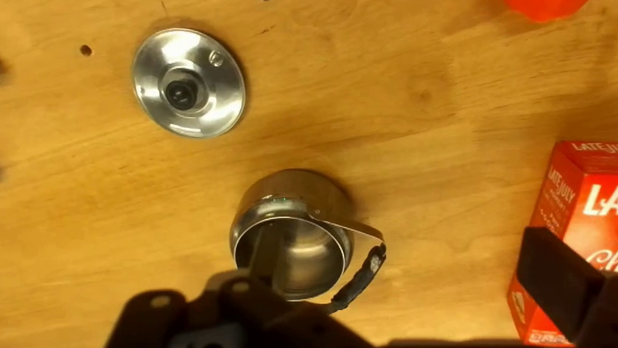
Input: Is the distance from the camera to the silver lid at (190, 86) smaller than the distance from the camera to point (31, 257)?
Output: Yes.
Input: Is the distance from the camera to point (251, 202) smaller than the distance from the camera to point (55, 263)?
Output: Yes.
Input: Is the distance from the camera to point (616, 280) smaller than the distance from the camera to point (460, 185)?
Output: Yes.
